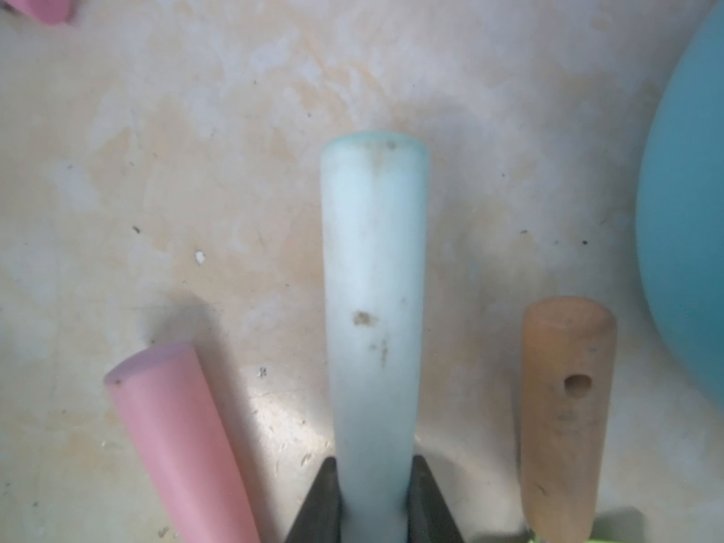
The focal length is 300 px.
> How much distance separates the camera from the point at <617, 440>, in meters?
0.111 meters
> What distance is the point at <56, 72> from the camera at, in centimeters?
10.8 centimeters
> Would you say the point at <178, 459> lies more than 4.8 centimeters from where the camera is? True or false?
true
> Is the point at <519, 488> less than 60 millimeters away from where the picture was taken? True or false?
false
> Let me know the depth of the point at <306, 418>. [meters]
0.114 meters
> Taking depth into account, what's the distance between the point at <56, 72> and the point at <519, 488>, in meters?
0.215 meters
